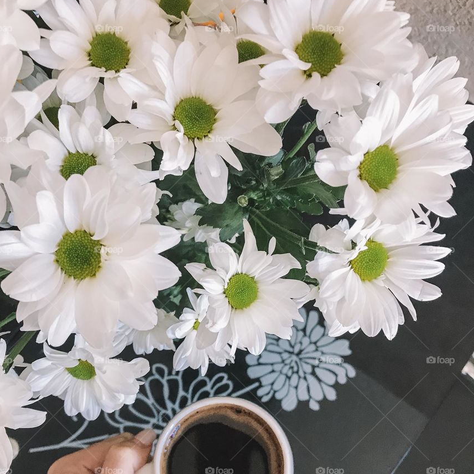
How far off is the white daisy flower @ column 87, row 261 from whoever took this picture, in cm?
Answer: Approx. 28.7 centimetres
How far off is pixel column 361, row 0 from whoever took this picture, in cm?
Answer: Approx. 27.7 centimetres
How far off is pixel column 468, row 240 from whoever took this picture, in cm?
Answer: Approx. 53.5 centimetres
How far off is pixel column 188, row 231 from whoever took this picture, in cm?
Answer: Approx. 36.7 centimetres
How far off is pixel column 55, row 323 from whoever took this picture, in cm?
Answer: Approx. 28.0 centimetres
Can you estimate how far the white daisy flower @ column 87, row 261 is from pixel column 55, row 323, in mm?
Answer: Approx. 29 millimetres
